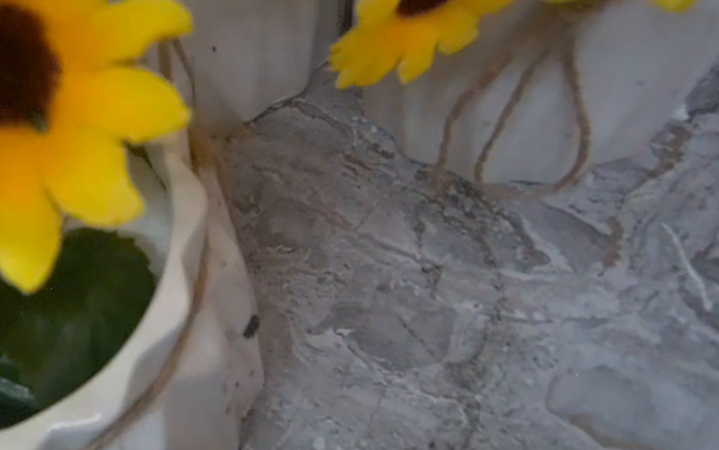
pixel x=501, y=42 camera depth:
6.0 inches
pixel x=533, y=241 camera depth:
7.4 inches
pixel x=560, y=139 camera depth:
6.9 inches
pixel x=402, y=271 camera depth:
7.2 inches
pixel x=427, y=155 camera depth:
7.6 inches
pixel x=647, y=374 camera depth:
6.8 inches
